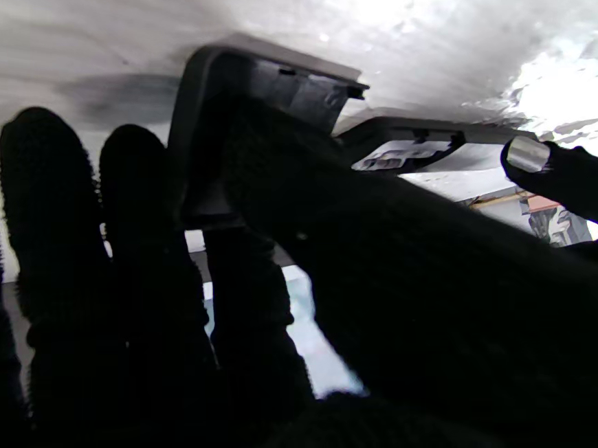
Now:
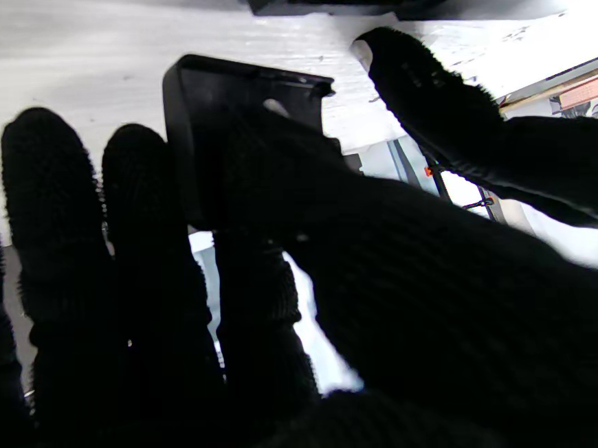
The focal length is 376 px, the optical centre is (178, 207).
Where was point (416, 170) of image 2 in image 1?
hidden
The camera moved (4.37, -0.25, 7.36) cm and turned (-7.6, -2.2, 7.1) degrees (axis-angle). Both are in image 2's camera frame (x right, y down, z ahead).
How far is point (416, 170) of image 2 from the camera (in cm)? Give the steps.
Match in image 1: hidden, so can't triangulate
Depth by eye ≈ 86.7 cm
